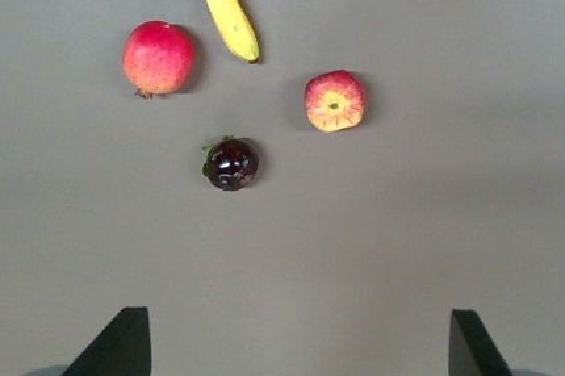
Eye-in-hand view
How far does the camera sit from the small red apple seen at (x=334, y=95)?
21.3 in.
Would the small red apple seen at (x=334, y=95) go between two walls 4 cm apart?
No.
